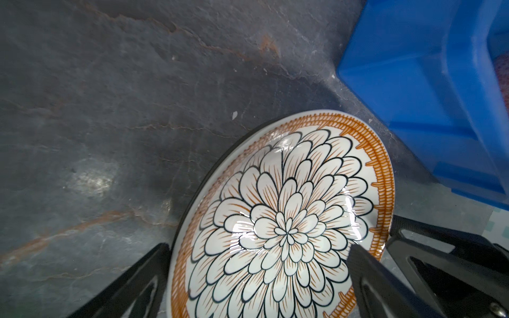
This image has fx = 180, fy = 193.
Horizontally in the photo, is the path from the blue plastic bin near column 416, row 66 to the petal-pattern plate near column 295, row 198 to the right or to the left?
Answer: Left
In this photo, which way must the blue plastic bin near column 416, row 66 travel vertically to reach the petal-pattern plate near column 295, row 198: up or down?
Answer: Down
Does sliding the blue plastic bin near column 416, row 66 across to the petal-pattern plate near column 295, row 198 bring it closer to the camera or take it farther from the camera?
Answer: Farther
